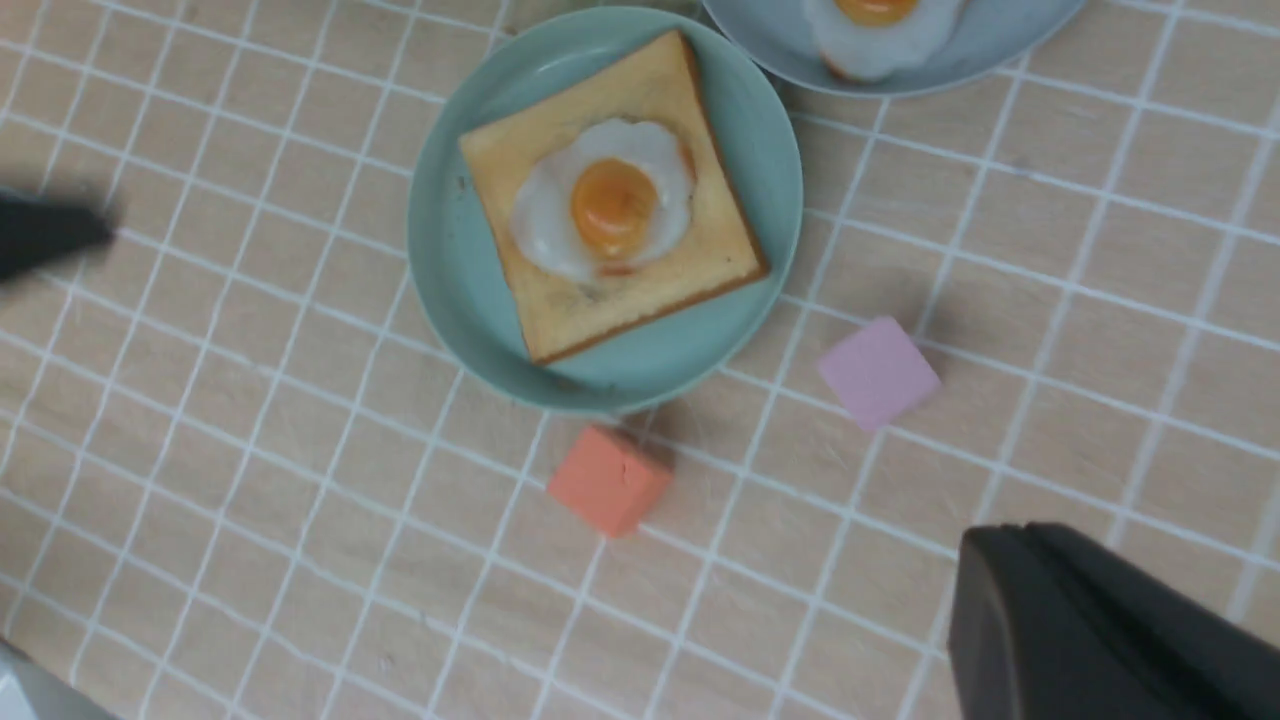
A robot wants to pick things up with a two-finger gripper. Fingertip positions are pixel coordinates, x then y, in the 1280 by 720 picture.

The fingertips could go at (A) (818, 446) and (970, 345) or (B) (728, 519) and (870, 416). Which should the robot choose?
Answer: A

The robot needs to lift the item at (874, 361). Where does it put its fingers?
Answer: [[820, 418], [939, 339]]

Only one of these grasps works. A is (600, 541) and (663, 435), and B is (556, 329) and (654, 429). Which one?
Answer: A

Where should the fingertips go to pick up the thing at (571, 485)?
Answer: [[568, 442], [672, 519]]

